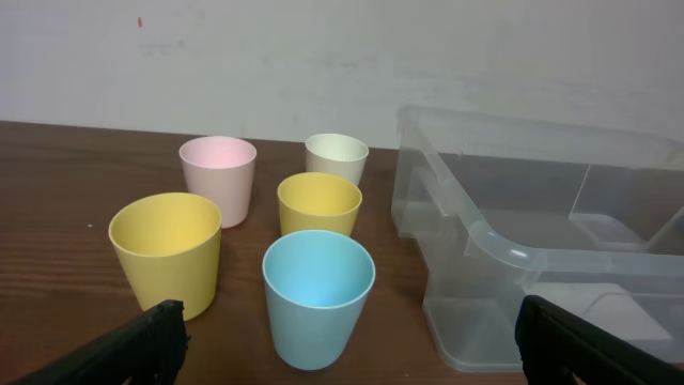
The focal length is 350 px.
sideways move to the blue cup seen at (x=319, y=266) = 2.0cm to the left.
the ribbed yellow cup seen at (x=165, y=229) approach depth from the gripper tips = 17.6cm.
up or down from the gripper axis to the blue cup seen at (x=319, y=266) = Down.
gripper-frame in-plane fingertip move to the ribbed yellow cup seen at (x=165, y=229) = 15.0cm to the left and 8.3cm down.
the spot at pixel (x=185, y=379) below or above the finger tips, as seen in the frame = Below.
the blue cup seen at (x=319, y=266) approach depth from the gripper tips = 15.2cm.
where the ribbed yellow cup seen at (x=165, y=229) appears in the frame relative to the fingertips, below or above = Above.
